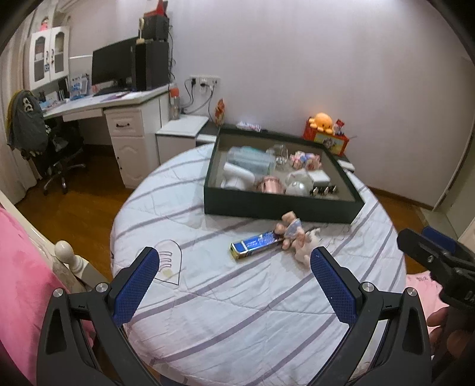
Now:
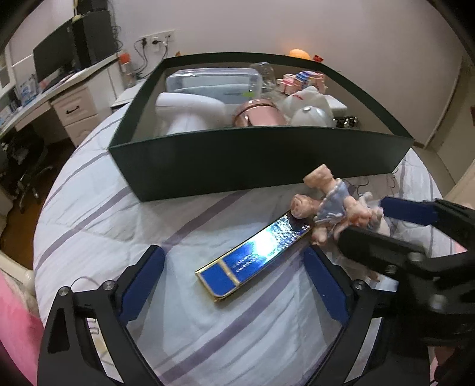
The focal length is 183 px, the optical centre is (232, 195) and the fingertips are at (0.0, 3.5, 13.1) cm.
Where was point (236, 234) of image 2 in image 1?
[249, 235]
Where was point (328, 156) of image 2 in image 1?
[301, 210]
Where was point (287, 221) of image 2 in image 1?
[272, 234]
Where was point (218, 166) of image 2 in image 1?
[247, 205]
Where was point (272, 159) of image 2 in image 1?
[271, 206]
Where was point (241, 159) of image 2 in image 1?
[257, 204]
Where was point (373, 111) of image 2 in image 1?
[346, 184]
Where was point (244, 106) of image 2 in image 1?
[264, 178]
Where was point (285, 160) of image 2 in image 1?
[276, 208]
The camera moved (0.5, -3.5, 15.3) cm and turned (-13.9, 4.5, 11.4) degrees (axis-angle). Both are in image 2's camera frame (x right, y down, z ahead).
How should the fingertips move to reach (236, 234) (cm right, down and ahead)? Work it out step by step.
Same point in image 1: (249, 235)
Lens distortion: small
Corrected for the turn = (249, 235) rotated by (13.9, -4.5, -11.4) degrees = (237, 188)
Shift in y = 188 − 234 = -46 px
Pixels from centre = 188 − 195 = -7 px
Depth = (focal length × move down − pixels from centre × move ahead) / shift = (183 × (-3.5) − (-7) × 15.3) / (-46) = (-640.5 − (-107.1)) / (-46) = -533.4 / (-46) = 11.6 cm
Right of the camera = (x − centre x) × depth / focal length = (236 − 232) × 11.6 / 183 = 0.3 cm
Down from the camera = (y − centre y) × depth / focal length = (234 − 195) × 11.6 / 183 = 2.5 cm
From the fingertips = (right, down, depth) − fingertips = (0.3, 2.5, 11.6) − (0.0, 3.5, 13.1) = (0.3, -1.0, -1.5) cm
Is that point where the fingertips would close? maybe
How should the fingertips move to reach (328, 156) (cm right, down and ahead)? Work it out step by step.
Same point in image 1: (301, 210)
Lens distortion: too large to triangulate
Depth by eye ≈ 12.0 cm
Right of the camera ≈ 7.1 cm
Down from the camera ≈ -2.9 cm
From the fingertips = (right, down, depth) − fingertips = (7.1, -2.9, 12.0) − (0.0, 3.5, 13.1) = (7.1, -6.4, -1.1) cm
Is that point where the fingertips would close? no
